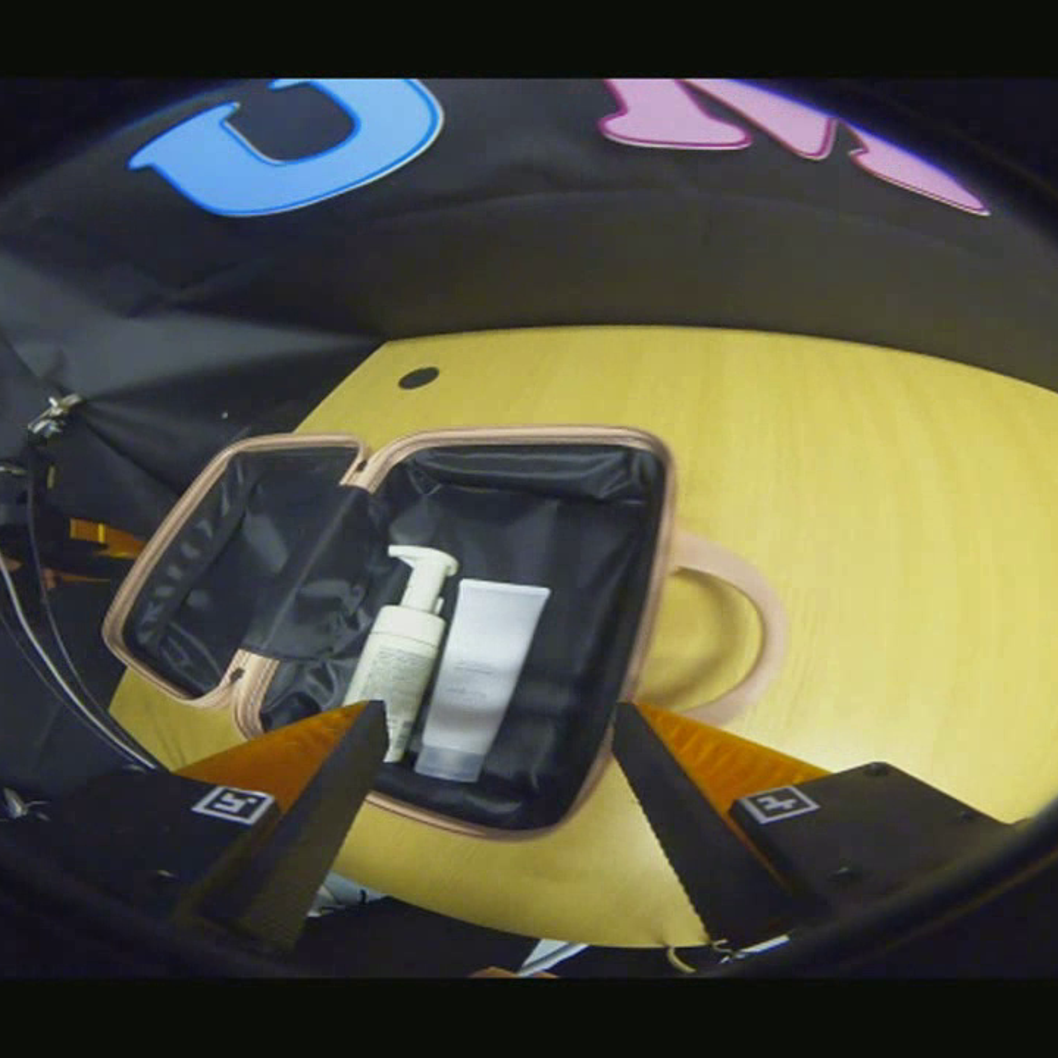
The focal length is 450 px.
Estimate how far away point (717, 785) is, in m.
0.083
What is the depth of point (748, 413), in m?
0.333
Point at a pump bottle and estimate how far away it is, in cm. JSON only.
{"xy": [403, 654], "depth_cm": 27.8}
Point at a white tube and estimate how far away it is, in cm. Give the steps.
Position in the image: (478, 676)
Edges: (439, 669), (513, 689)
Size in pixels = sqrt((513 - 439)**2 + (689 - 669)**2) = 77 px
Physical size ~ 5.0 cm
Distance = focal length * physical size / size in pixels = 450 * 5.0 / 77 = 29.2 cm
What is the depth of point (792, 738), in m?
0.199
